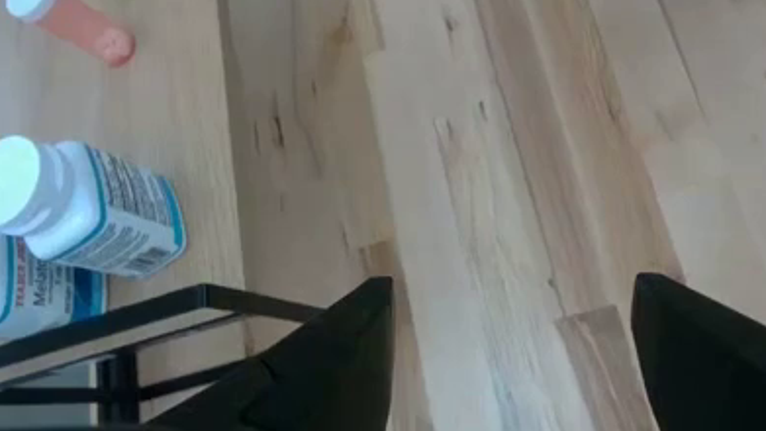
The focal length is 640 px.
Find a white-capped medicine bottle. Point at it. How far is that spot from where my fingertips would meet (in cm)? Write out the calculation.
Where the fingertips would meet: at (513, 305), depth: about 11.0 cm
White-capped medicine bottle: at (59, 194), depth: about 25.8 cm
Ahead = object depth - fingertip depth = 25.8 - 11.0 = 14.8 cm
Right of the fingertips: about -17.2 cm
Down from the fingertips: about -1.9 cm
Straight-line distance = sqrt(ahead^2 + right^2 + down^2) = sqrt(14.8^2 + (-17.2)^2 + (-1.9)^2) = 22.8 cm
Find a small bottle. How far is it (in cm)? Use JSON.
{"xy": [42, 4], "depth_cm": 31.7}
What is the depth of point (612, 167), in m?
0.415
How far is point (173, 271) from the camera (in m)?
0.315
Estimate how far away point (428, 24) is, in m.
0.490
